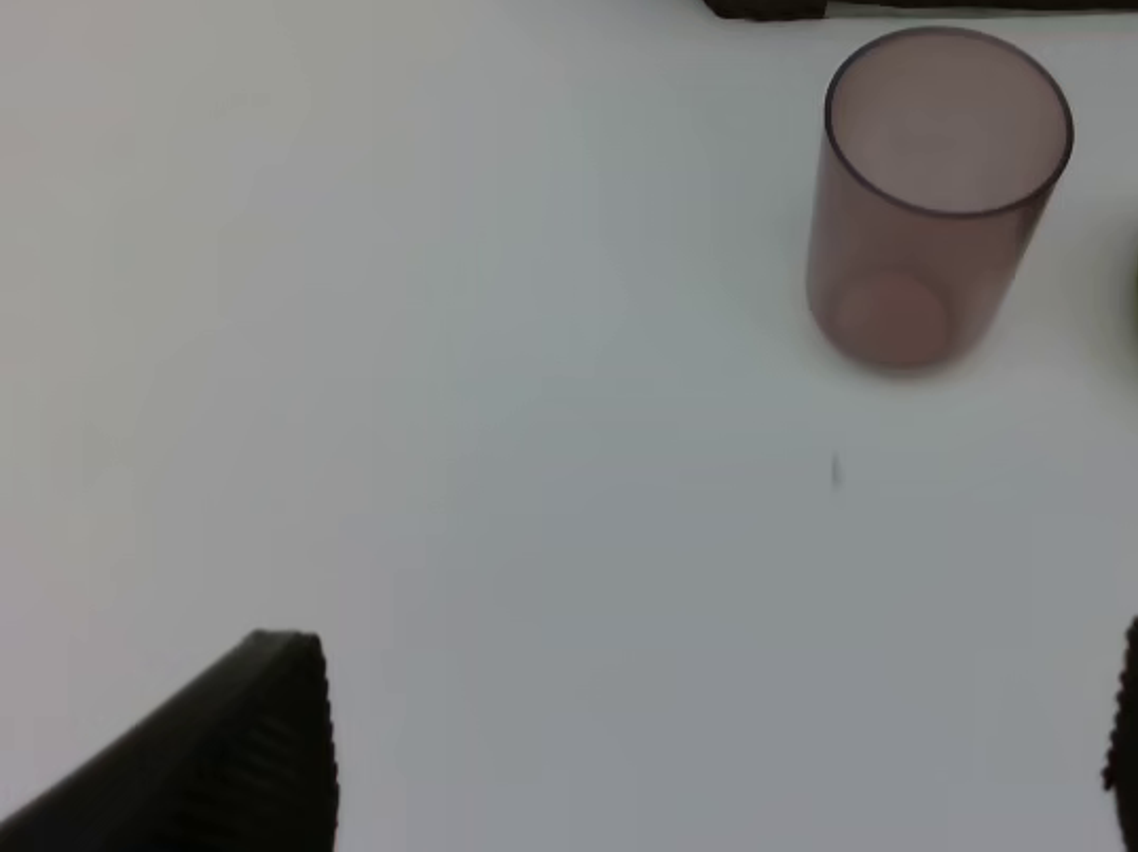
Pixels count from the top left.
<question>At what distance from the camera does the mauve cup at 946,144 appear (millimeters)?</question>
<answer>377 millimeters</answer>
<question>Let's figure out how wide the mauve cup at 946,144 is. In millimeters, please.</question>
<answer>62 millimeters</answer>
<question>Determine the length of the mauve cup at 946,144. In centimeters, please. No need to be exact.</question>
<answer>10 centimeters</answer>
